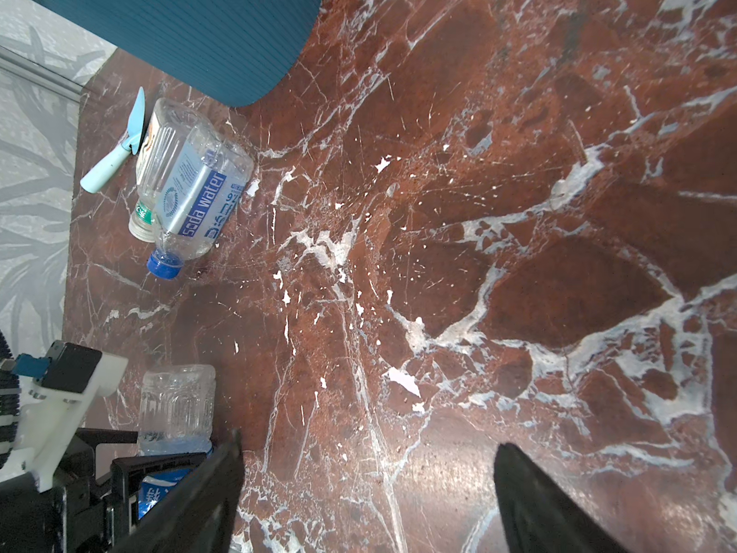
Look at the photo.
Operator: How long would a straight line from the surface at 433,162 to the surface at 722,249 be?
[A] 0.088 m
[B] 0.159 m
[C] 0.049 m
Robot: [B] 0.159 m
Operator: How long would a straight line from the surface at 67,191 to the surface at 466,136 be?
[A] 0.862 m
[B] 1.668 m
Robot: [A] 0.862 m
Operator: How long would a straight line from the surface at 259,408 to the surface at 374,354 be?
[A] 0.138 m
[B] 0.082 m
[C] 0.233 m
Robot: [A] 0.138 m
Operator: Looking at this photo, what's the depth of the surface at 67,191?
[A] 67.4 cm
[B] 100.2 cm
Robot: [A] 67.4 cm
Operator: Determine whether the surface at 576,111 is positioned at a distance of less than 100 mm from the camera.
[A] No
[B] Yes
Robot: [A] No
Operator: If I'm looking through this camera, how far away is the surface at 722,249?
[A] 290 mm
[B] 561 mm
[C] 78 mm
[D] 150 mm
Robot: [D] 150 mm
